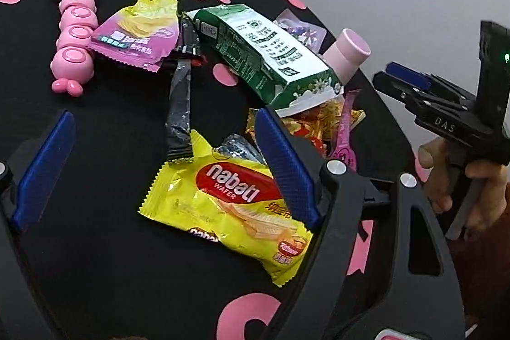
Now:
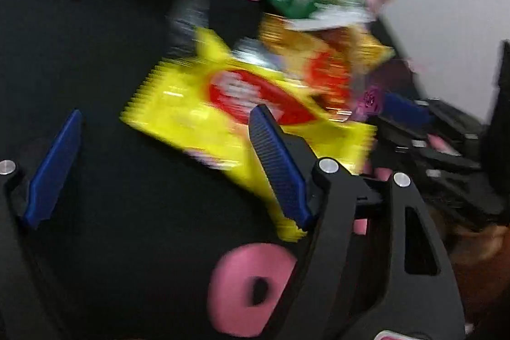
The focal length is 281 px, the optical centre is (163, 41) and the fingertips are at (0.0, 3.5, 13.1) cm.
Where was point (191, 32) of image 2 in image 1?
[186, 137]
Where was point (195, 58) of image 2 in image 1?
[191, 158]
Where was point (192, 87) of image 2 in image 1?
[189, 178]
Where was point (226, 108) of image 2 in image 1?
[219, 192]
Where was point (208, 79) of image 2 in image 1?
[203, 172]
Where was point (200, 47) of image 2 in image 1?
[195, 148]
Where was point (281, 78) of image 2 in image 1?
[263, 166]
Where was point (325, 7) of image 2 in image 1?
[302, 94]
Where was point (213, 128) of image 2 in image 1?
[209, 210]
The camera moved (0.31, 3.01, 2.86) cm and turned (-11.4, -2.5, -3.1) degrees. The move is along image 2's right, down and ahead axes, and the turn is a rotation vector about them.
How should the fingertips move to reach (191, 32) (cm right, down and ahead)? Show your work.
Same point in image 1: (186, 137)
Lens distortion: too large to triangulate
Depth by eye ≈ 15.1 cm
Right of the camera = (x − centre x) × depth ÷ focal length = (191 − 163) × 15.1 ÷ 281 = 1.5 cm
Down from the camera = (y − centre y) × depth ÷ focal length = (32 − 41) × 15.1 ÷ 281 = -0.5 cm
Offset = (right, down, depth) − fingertips = (1.5, -0.5, 15.1) − (0.0, 3.5, 13.1) = (1.5, -4.0, 2.0) cm
Would closing now pinch that exact spot? no
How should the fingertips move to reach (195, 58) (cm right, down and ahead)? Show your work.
Same point in image 1: (191, 158)
Lens distortion: too large to triangulate
Depth by eye ≈ 14.4 cm
Right of the camera = (x − centre x) × depth ÷ focal length = (195 − 163) × 14.4 ÷ 281 = 1.6 cm
Down from the camera = (y − centre y) × depth ÷ focal length = (58 − 41) × 14.4 ÷ 281 = 0.9 cm
Offset = (right, down, depth) − fingertips = (1.6, 0.9, 14.4) − (0.0, 3.5, 13.1) = (1.6, -2.6, 1.3) cm
Would closing now pinch that exact spot? no
